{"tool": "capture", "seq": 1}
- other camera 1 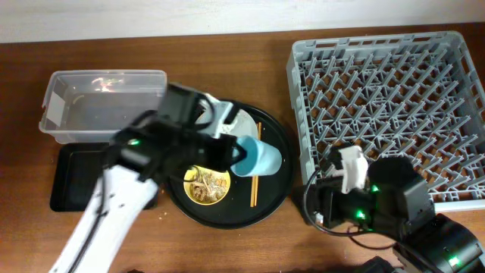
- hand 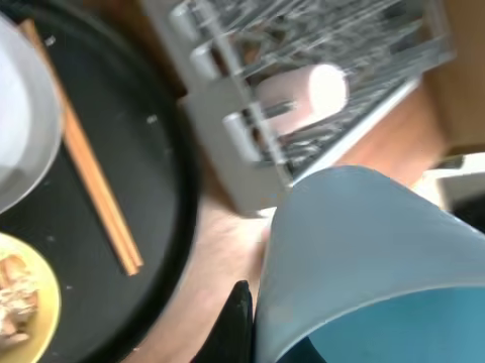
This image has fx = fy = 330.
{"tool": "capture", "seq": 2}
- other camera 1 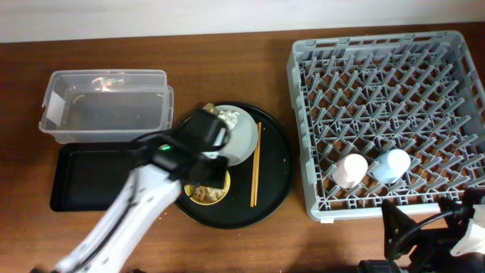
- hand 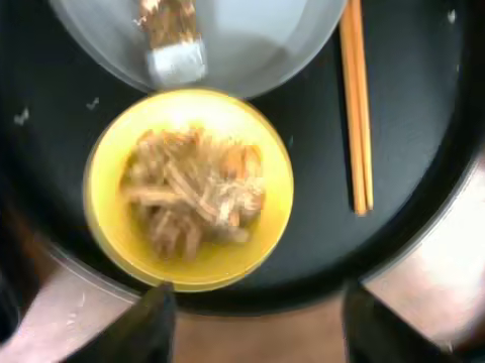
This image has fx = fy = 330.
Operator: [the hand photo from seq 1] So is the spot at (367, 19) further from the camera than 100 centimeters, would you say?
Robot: no
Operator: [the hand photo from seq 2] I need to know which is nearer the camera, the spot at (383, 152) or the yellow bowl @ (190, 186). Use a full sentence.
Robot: In the depth comparison of the spot at (383, 152) and the yellow bowl @ (190, 186), the closer one is the yellow bowl @ (190, 186).
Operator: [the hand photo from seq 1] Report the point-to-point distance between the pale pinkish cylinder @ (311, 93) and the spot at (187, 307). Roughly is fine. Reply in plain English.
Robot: Straight-line distance, the pale pinkish cylinder @ (311, 93) to the spot at (187, 307): 27 centimeters.
